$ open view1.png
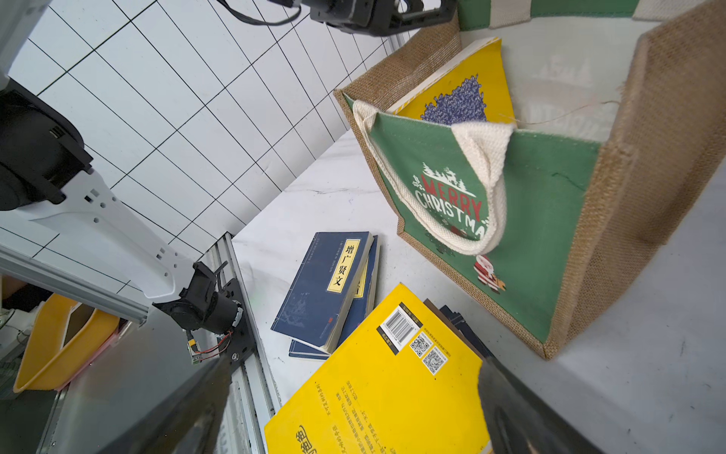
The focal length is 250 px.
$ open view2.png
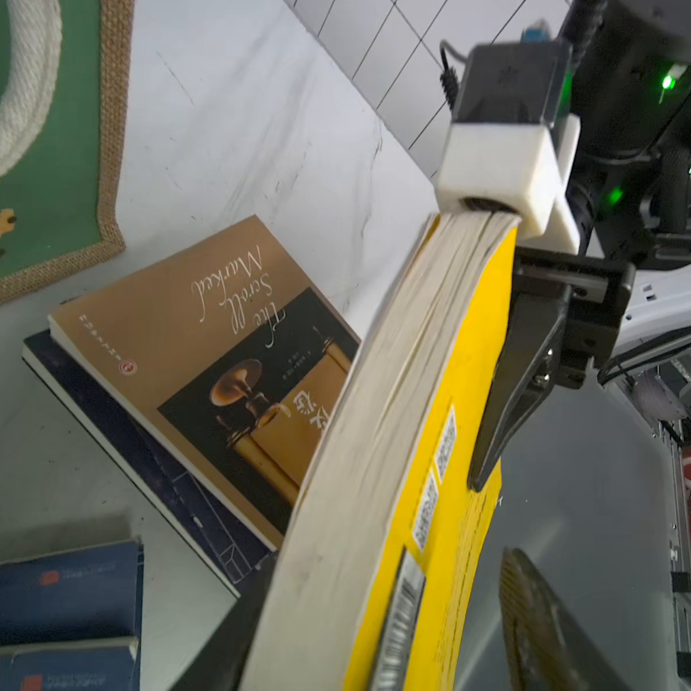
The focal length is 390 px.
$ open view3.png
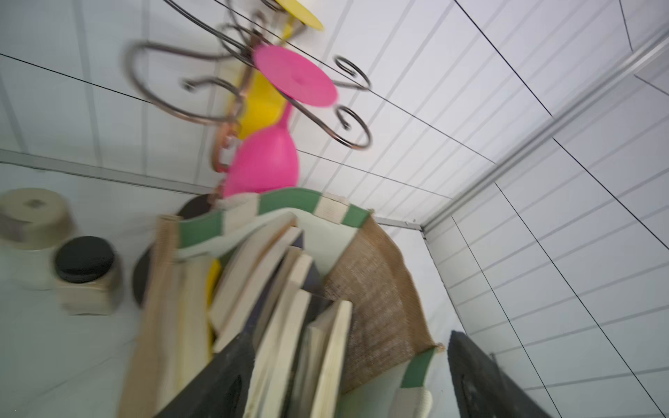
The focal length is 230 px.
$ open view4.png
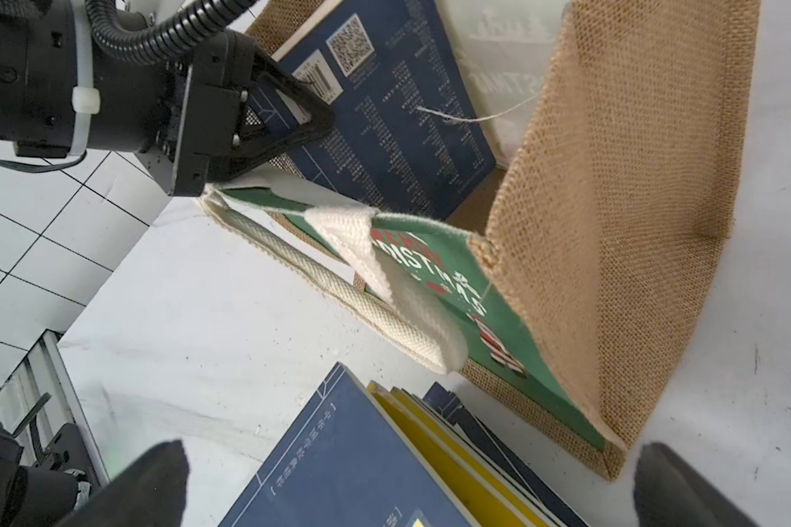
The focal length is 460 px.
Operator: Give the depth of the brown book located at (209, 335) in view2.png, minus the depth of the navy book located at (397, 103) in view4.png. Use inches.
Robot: -3.0 in.
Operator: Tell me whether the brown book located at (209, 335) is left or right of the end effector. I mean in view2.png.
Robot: Left.
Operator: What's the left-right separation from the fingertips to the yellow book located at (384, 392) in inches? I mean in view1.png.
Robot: Right by 1.1 in.
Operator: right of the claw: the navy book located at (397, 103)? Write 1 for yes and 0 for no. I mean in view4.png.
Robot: 0
